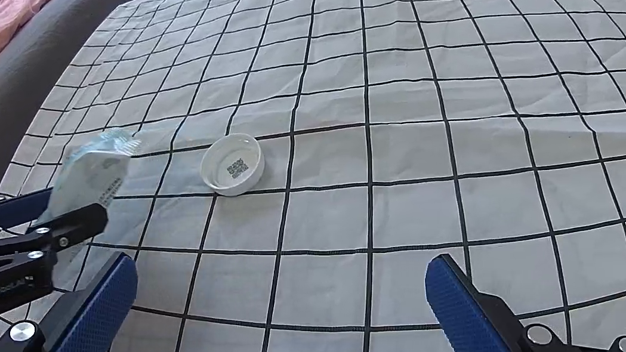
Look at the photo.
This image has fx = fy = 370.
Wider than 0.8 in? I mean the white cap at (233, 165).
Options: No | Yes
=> Yes
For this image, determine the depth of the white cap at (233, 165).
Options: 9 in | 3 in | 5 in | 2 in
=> 9 in
